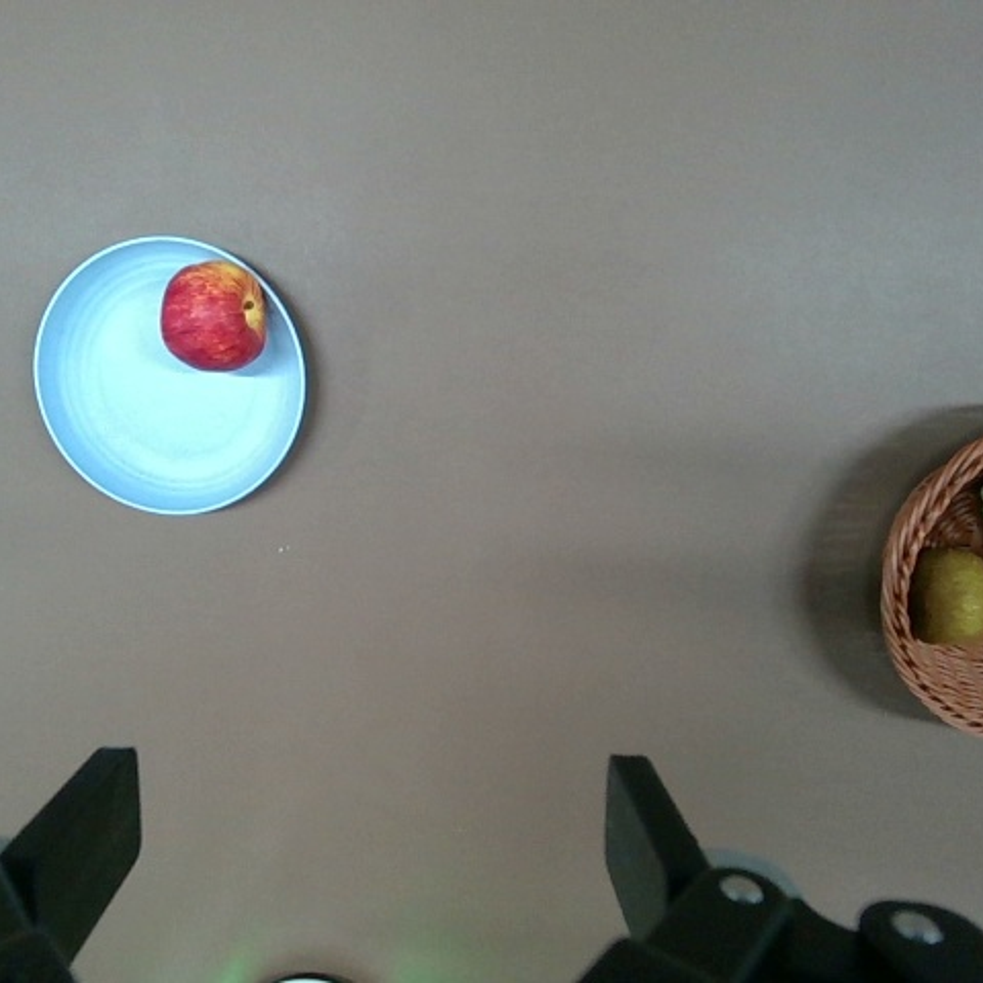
Which direction, right or left, would you tug the apple to get it farther from the middle of the image?
A) right
B) left
B)
To keep a napkin apart from the basket @ (971,697), which side of the photo, right or left, should it be placed on?
A) left
B) right
A)
